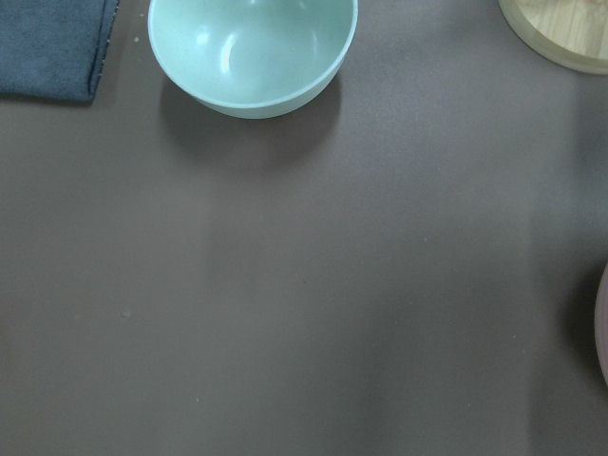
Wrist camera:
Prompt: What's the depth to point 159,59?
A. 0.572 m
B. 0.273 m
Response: B.

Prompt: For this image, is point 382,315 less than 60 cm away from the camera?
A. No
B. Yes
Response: B.

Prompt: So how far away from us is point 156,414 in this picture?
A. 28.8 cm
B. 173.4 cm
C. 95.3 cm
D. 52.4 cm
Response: A.

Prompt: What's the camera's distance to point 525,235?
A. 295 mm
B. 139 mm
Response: A.

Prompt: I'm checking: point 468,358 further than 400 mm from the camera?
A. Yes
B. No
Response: B.

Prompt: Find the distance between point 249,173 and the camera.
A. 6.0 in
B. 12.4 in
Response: B.

